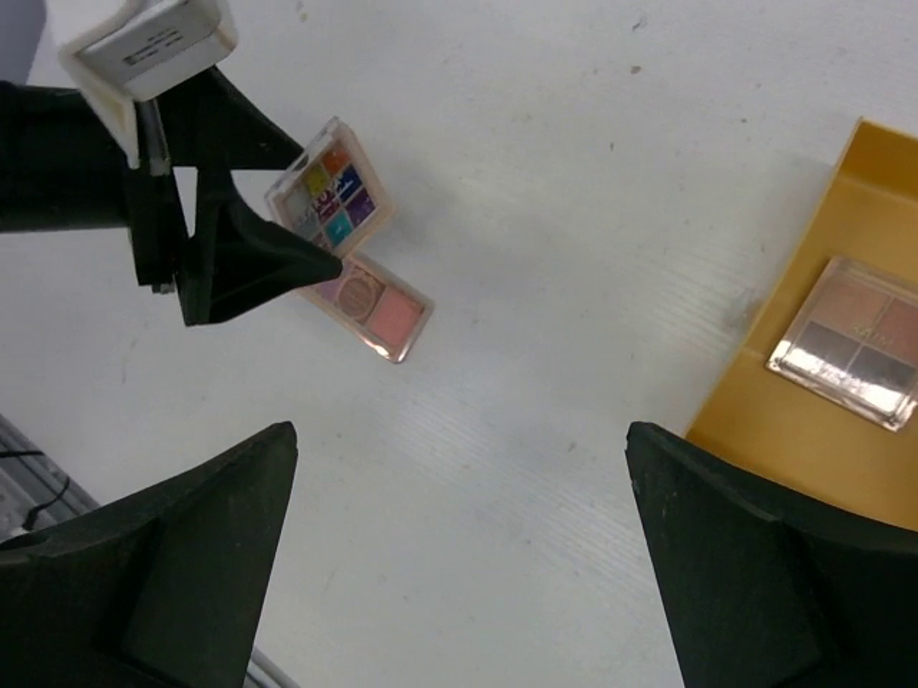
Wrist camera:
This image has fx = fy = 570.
Question: How distant is the small brown palette at [849, 347] from the gripper fingertips in centimetres?
Answer: The small brown palette at [849, 347] lies roughly 25.0 cm from the fingertips.

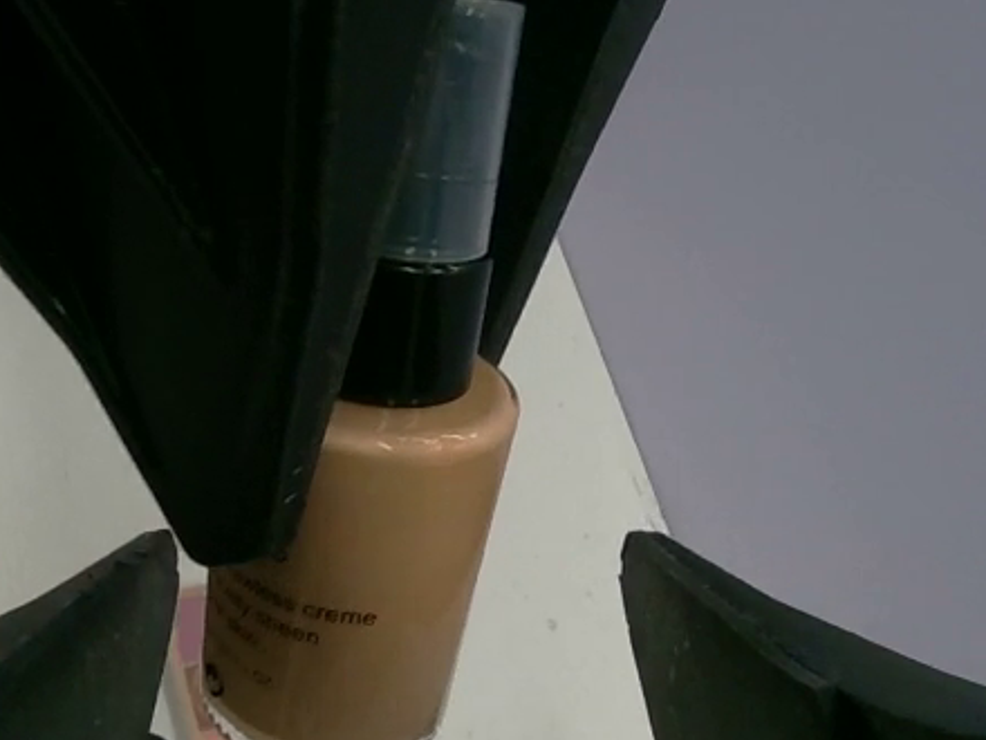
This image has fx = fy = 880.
Question: How distant is the bottle at [335, 637] from the gripper fingertips in centimetres?
Answer: The bottle at [335, 637] lies roughly 4.2 cm from the fingertips.

